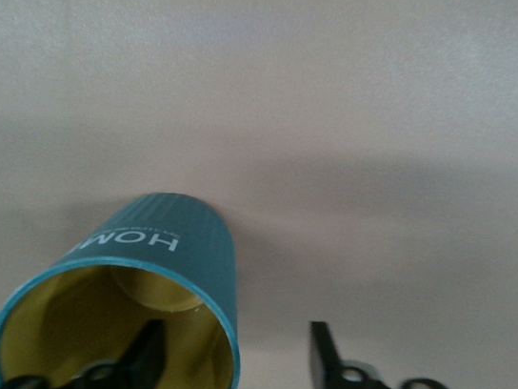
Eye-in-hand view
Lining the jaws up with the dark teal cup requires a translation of 0.023 m left and 0.047 m up.
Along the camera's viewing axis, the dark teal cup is 0.116 m out.
